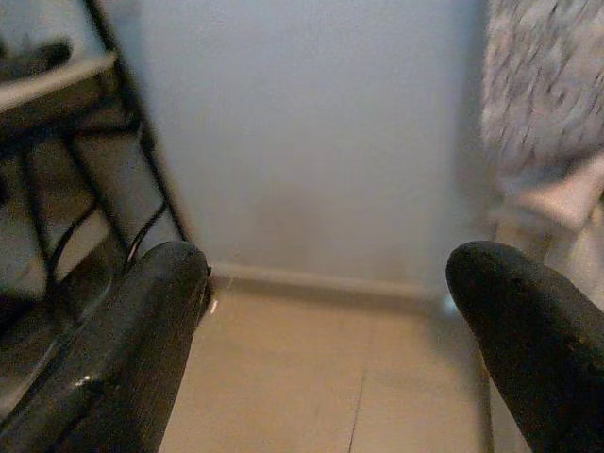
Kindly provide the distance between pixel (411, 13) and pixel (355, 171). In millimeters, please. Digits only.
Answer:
281
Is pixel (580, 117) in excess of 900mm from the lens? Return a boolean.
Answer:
false
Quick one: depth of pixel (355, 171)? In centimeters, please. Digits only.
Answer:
74.0
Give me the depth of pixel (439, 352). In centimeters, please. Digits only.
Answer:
84.3
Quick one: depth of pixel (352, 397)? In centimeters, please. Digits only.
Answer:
80.7
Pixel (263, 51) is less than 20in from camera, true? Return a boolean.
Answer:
false
